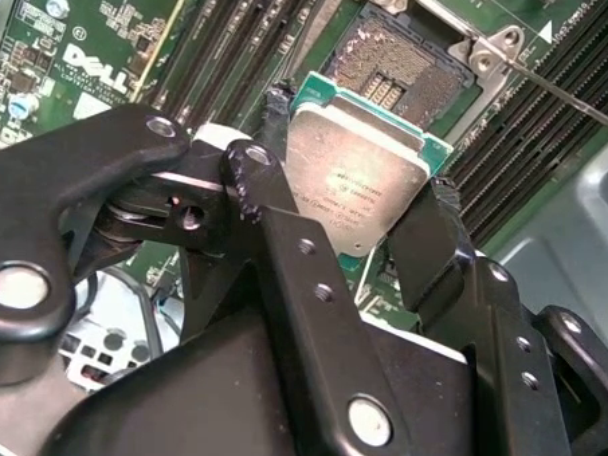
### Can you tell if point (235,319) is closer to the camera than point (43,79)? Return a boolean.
True

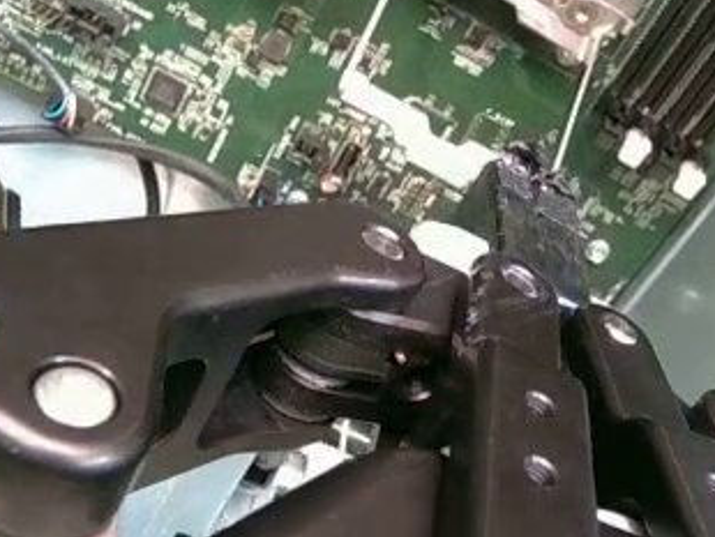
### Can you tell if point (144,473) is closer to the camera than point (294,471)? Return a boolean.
True

